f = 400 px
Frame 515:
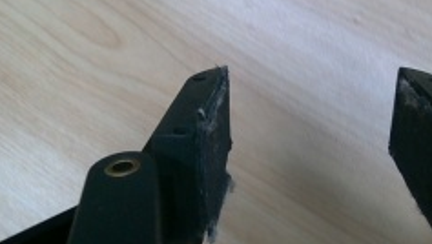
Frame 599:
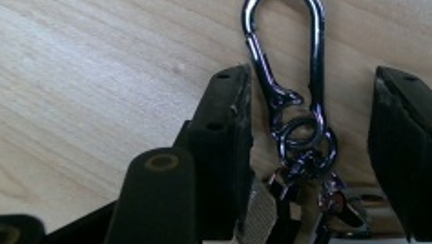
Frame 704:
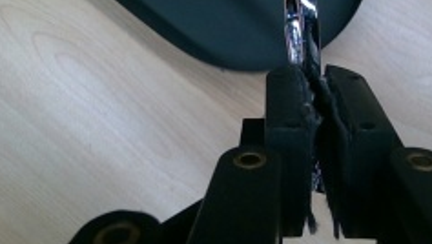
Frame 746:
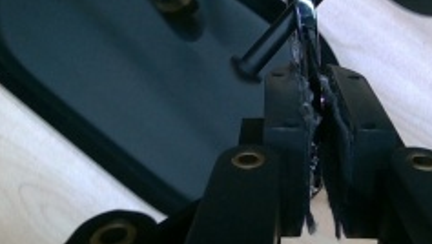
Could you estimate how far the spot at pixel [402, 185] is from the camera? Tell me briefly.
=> Somewhere near 0.065 m.
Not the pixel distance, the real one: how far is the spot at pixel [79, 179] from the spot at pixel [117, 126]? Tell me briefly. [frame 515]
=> Estimated: 0.021 m.
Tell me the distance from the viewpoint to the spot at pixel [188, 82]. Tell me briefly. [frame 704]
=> The camera is 0.274 m from the spot at pixel [188, 82].
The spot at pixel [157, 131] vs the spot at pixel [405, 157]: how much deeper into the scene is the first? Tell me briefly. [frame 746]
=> The spot at pixel [157, 131] is farther by 0.216 m.
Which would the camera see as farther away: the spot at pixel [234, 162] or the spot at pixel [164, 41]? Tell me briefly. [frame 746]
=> It would be the spot at pixel [164, 41].
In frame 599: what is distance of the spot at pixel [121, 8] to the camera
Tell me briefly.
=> The spot at pixel [121, 8] sits about 0.109 m away.
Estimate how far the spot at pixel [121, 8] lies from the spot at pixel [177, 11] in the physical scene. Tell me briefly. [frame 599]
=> Close to 0.015 m.
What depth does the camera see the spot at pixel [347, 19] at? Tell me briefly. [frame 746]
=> About 0.272 m from the camera.
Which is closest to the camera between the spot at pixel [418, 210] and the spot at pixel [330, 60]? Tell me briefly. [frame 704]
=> The spot at pixel [418, 210] is closer.
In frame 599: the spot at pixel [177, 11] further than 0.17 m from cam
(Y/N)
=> N
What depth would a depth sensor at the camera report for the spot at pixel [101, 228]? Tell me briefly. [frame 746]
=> 0.065 m from the camera.
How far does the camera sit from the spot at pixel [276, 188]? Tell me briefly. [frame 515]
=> Roughly 0.134 m from the viewpoint.
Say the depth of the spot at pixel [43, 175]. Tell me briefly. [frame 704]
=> About 0.290 m.
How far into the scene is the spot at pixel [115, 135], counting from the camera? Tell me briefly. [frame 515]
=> Estimated at 0.146 m.
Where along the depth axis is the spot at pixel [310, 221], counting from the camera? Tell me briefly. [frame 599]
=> Close to 0.096 m.
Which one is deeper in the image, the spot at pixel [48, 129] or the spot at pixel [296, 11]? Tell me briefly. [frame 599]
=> Farther: the spot at pixel [48, 129]
